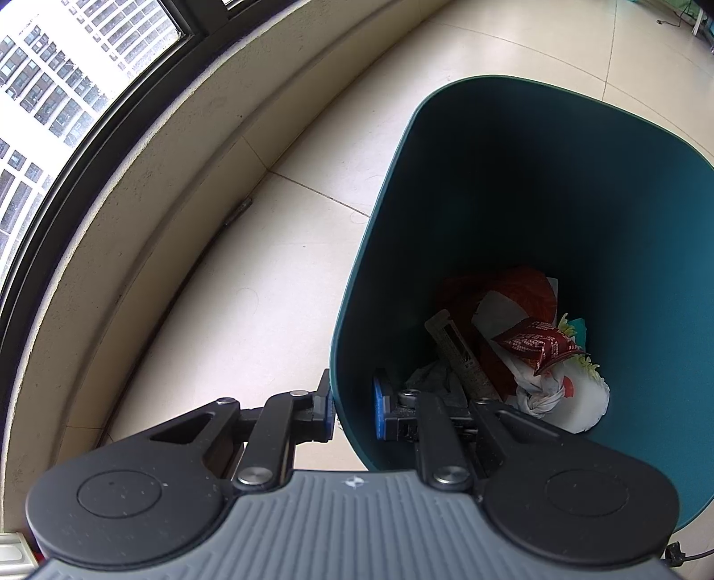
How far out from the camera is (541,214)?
239 millimetres

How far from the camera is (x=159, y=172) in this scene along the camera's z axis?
15.57 inches

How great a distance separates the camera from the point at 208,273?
0.51m

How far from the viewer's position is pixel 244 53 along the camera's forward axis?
38.8 cm

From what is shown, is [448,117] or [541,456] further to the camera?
[448,117]

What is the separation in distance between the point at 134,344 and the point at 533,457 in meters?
0.59

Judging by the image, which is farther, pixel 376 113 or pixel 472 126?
pixel 376 113

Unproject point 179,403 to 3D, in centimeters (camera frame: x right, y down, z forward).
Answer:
(-27.9, 16.9, 45.8)

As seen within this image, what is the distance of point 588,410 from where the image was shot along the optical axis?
0.23 metres

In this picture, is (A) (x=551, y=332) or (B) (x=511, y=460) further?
(A) (x=551, y=332)

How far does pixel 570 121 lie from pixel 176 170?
1.584 feet

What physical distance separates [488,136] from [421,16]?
743 millimetres

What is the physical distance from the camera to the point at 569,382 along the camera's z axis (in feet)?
0.78

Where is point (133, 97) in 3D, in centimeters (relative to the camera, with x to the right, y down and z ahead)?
(-31.5, -28.3, 33.2)

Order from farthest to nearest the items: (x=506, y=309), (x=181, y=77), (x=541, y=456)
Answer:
(x=181, y=77), (x=506, y=309), (x=541, y=456)

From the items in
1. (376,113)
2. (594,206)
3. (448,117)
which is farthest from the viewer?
(376,113)

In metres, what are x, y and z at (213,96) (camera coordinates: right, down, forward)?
(-0.209, -0.296, 0.397)

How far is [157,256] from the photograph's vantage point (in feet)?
1.49

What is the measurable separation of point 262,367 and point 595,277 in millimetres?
422

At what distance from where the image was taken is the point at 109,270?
0.40 m

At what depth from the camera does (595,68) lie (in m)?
0.48

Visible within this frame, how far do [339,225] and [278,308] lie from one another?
150 millimetres

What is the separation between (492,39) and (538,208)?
643mm
